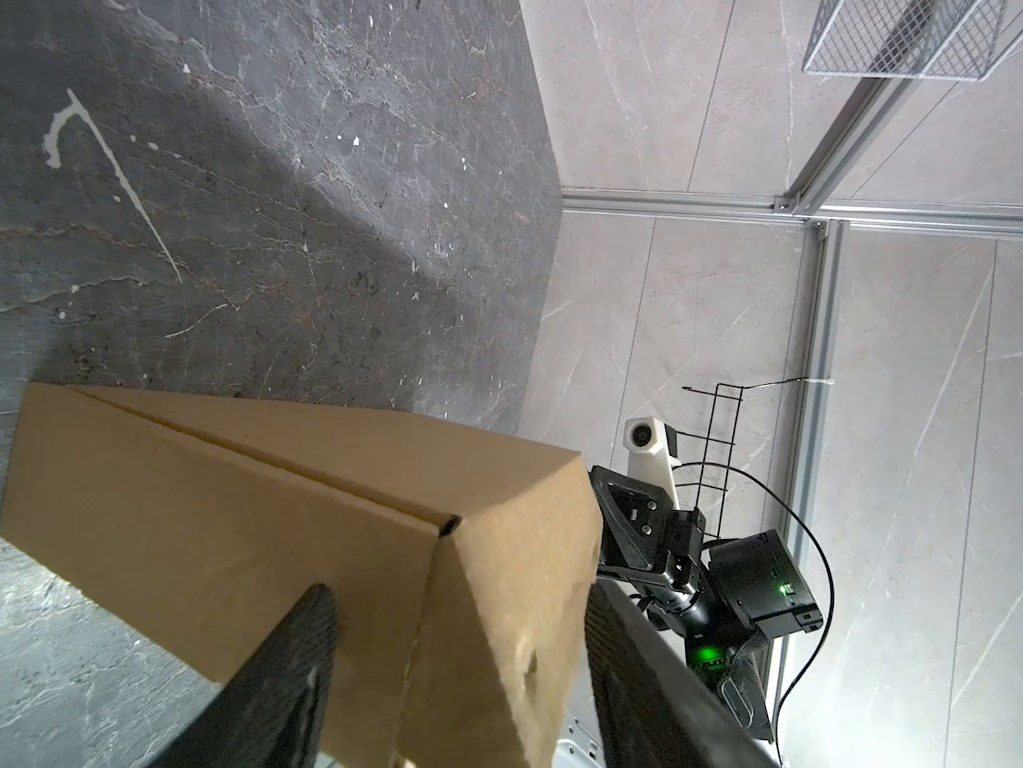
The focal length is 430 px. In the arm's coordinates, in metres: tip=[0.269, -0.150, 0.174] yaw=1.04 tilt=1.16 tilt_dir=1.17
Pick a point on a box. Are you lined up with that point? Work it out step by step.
Box: pixel (222, 505)
Where the gripper would land if lowered vertically: (460, 613)
Offset right in the image ≈ -0.007 m
Offset up in the image ≈ 0.014 m
Image right, in the arm's axes = (cos(yaw), sin(yaw)) = (cos(1.04), sin(1.04)) = (0.506, 0.862)
Image up, in the arm's axes = (-sin(yaw), cos(yaw)) = (-0.862, 0.506)
Move = offset right × image right + offset up × image up = -0.007 × (0.506, 0.862) + 0.014 × (-0.862, 0.506) = (-0.016, 0.001) m
Target = tip + move = (0.269, -0.150) + (-0.016, 0.001) = (0.253, -0.149) m
Distance to move = √((-0.016)² + 0.001²) = 0.016 m
Lined up (within 0.02 m)? 0.016 < 0.02, so yes
